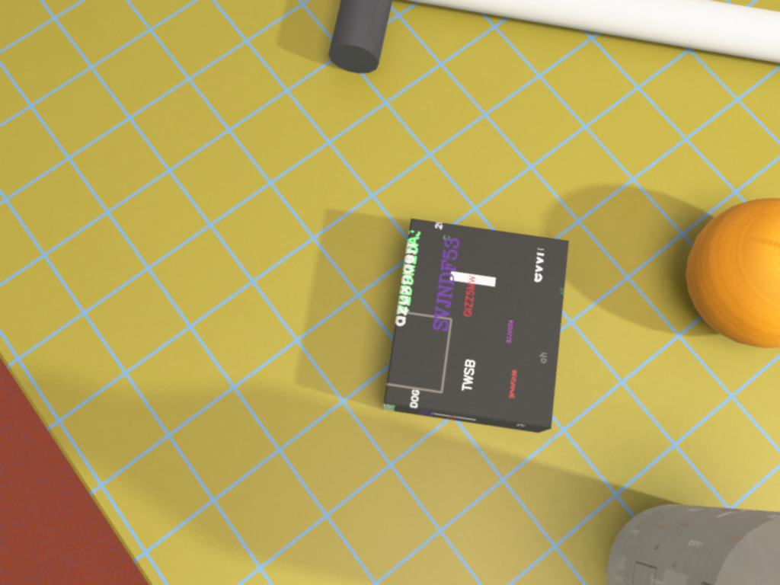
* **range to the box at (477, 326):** 34.3 cm
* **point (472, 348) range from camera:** 34.1 cm
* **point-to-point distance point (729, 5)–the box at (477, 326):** 21.9 cm
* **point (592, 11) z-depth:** 39.4 cm
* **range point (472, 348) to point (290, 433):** 9.7 cm
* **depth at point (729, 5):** 39.3 cm
